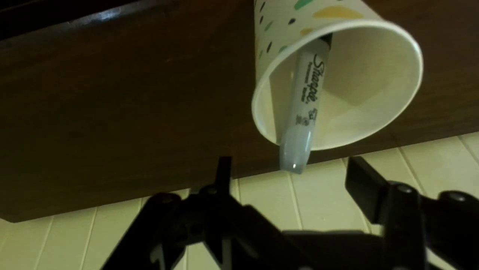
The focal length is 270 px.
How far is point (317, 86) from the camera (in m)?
0.170
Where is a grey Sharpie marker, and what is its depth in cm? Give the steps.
Location: (304, 94)
Opposite edges: (291, 99), (318, 104)
Size in pixels = sqrt((318 - 291)^2 + (104 - 99)^2) = 27 px
Real size: about 1.7 cm
Depth = focal length * real size / size in pixels = 270 * 1.7 / 27 = 17.0 cm
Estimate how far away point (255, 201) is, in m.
0.410
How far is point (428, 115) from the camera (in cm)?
34.6
